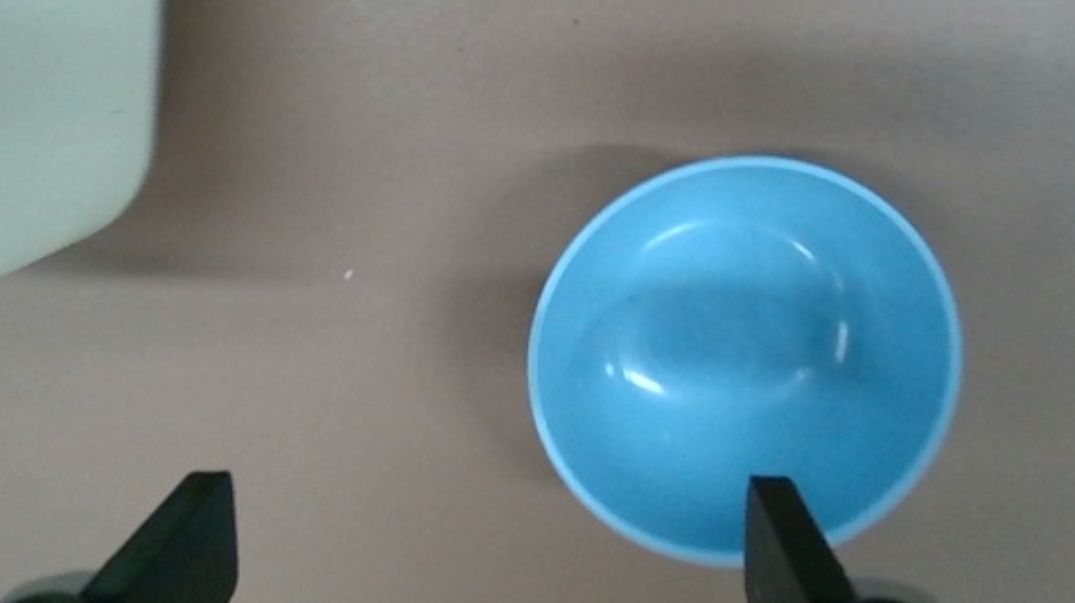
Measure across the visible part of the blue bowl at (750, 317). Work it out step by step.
Actual span ≈ 13.8 cm
Opposite edges: (535, 406), (955, 308)
Apparent span = sqrt((955 - 535)^2 + (406 - 308)^2) = 431 px
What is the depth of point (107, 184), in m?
0.273
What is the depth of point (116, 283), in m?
0.326
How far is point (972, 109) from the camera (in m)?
0.314
